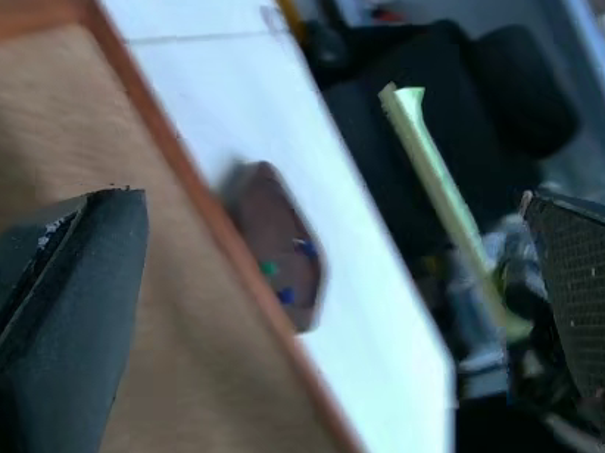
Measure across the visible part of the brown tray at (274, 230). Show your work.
True size: about 9.9 cm
Edges: (237, 163), (319, 309)
Apparent size = sqrt((319 - 237)^2 + (309 - 163)^2) = 167 px
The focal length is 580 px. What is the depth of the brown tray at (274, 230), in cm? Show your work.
Distance = focal length * true size / apparent size = 580 * 9.9 / 167 = 34.4 cm
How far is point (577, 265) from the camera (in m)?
0.086
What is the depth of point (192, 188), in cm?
26.8
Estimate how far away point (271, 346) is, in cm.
27.9
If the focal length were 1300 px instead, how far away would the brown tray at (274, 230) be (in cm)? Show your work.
Distance = focal length * true size / apparent size = 1300 * 9.9 / 167 = 77.1 cm
